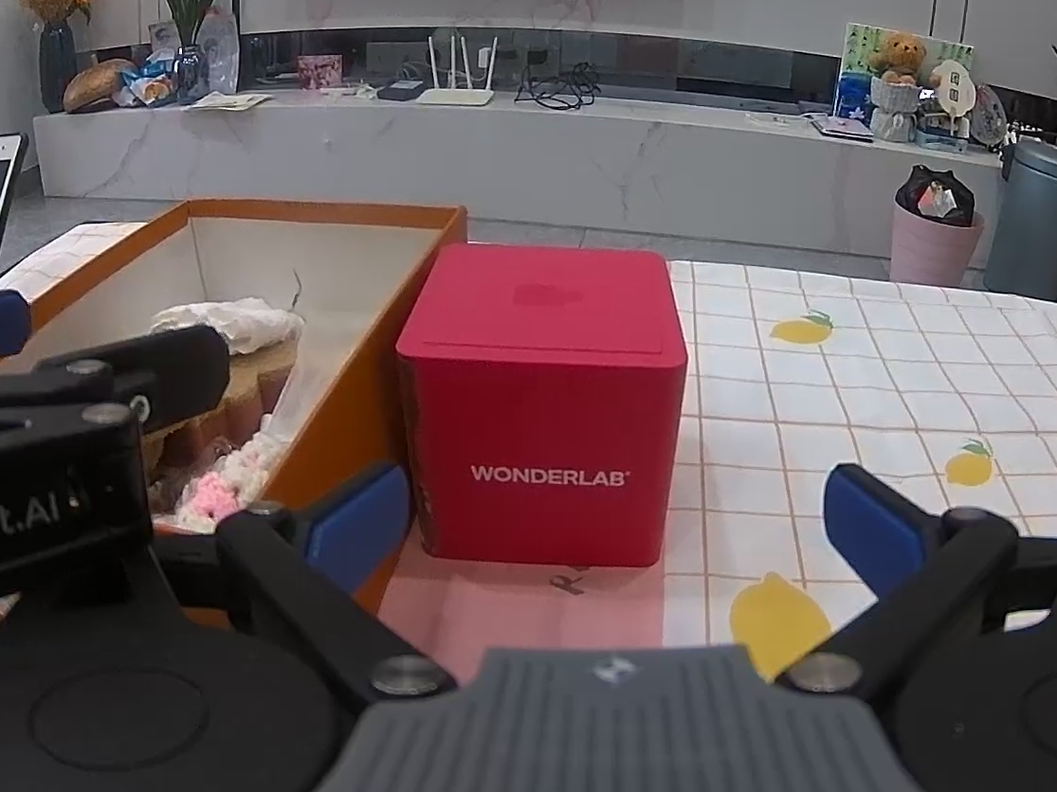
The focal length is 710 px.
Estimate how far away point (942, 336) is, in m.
0.54
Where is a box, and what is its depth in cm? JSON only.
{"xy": [343, 383], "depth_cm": 24.6}
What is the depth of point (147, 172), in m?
1.81
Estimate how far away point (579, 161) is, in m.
1.72
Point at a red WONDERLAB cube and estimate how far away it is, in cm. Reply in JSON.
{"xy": [549, 398], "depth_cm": 27.1}
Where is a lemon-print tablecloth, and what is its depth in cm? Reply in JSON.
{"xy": [1008, 422], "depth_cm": 43.3}
